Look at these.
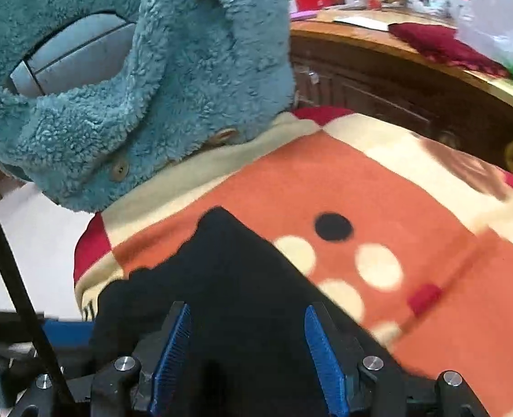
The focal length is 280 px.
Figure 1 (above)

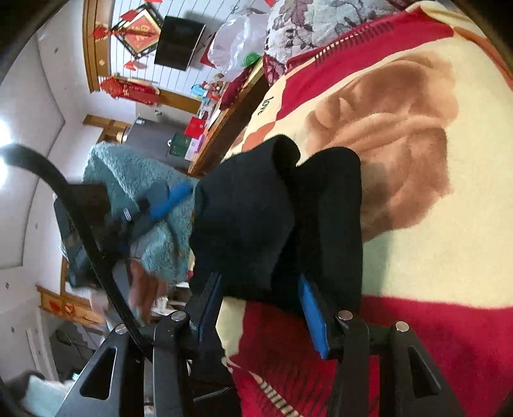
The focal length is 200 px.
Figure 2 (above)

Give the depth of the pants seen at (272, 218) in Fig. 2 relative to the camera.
13.6 cm
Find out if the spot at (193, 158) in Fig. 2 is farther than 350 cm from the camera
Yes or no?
No
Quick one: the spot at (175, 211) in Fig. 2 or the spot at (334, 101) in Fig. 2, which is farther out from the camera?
The spot at (175, 211) in Fig. 2
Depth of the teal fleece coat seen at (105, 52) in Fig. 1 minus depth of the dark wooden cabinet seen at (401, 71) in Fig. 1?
-31.1 cm
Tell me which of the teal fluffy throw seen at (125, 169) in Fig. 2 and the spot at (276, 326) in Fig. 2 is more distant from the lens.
The teal fluffy throw seen at (125, 169) in Fig. 2
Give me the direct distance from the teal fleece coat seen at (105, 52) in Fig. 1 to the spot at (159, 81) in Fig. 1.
10.5 cm
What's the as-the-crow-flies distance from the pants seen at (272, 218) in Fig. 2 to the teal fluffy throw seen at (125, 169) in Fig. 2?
58.5 cm
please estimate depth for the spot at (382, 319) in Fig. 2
9.5 cm
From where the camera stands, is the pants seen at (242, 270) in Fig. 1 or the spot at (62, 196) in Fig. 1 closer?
The pants seen at (242, 270) in Fig. 1
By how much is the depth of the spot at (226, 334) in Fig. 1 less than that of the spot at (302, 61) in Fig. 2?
11.7 cm
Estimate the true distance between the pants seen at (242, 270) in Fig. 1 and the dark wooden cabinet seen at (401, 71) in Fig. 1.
66.5 cm
